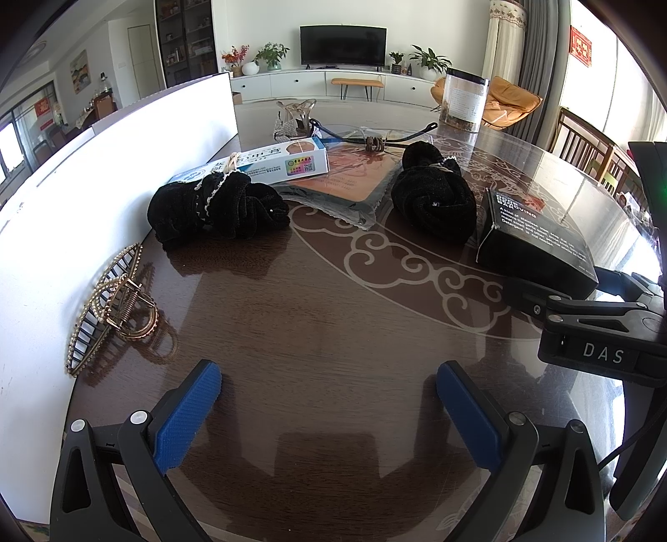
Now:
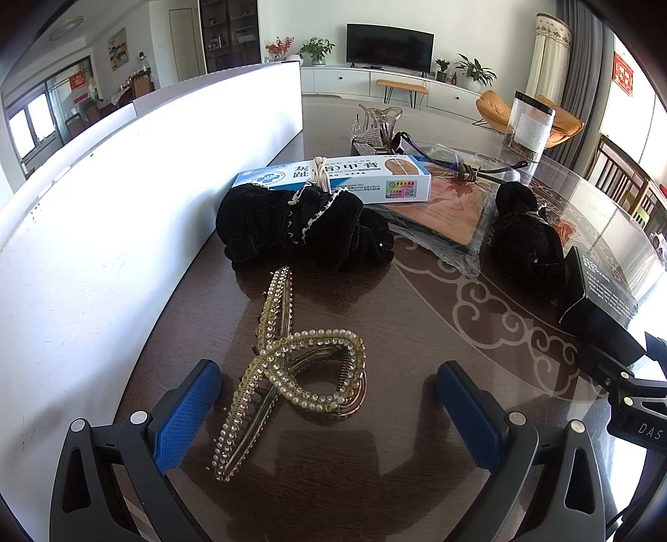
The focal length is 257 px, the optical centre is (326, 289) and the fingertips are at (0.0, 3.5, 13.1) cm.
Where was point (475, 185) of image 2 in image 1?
[385, 154]
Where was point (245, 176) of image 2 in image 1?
[176, 178]
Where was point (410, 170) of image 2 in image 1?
[307, 148]
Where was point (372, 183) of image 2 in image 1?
[273, 165]
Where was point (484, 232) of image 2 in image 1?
[383, 190]
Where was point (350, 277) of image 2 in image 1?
[251, 242]
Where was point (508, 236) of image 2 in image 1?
[401, 186]
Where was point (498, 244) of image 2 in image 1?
[394, 196]
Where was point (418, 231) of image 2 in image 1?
[316, 198]
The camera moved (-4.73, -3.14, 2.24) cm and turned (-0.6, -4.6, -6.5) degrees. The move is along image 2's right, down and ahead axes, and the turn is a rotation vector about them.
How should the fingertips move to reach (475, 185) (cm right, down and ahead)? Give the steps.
In image 1: (385, 154)
Lens distortion: too large to triangulate
Estimated depth ≈ 20.2 cm
Right of the camera ≈ 14.2 cm
Down from the camera ≈ -10.0 cm
From the fingertips = (right, down, depth) - fingertips = (14.2, -10.0, 20.2) - (0.0, 3.5, 13.1) = (14.2, -13.5, 7.1) cm
If I closed now, would that point be between the fingertips? no
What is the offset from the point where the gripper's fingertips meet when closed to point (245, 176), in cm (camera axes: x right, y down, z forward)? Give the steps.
In image 1: (176, 178)
Lens distortion: too large to triangulate
Estimated depth ≈ 17.6 cm
Right of the camera ≈ -6.2 cm
Down from the camera ≈ -8.6 cm
From the fingertips = (right, down, depth) - fingertips = (-6.2, -8.6, 17.6) - (0.0, 3.5, 13.1) = (-6.2, -12.1, 4.5) cm
If I closed now, would that point be between the fingertips? no
